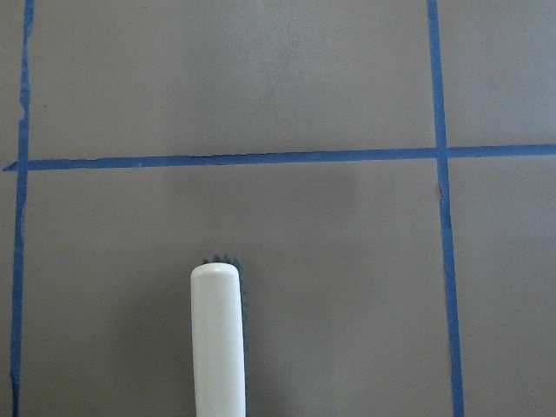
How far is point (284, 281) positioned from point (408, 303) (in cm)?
11.7

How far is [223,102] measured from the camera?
39.0cm

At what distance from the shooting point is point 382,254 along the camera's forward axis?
14.85 inches

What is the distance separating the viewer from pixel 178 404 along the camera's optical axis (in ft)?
1.202

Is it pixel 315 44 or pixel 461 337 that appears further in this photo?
pixel 315 44

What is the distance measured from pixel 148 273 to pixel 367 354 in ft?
0.714

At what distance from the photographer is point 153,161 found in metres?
0.386

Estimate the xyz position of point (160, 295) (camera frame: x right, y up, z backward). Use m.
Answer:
(-0.111, -0.083, -0.375)

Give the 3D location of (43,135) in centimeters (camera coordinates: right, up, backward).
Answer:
(-22.9, 7.0, -38.8)

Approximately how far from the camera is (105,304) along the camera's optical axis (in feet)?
1.229

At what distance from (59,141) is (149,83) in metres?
0.103

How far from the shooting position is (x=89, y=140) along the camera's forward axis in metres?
0.388

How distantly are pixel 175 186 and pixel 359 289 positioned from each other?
199 millimetres

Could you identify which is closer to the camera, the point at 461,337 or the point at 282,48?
the point at 461,337

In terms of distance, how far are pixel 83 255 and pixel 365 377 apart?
285 mm

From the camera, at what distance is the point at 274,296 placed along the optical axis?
37.4 cm

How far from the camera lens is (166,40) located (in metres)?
0.396

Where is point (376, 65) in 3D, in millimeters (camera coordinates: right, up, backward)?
(95, 139, -393)

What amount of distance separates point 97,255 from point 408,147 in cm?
31.3

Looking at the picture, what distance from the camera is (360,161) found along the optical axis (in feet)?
1.263
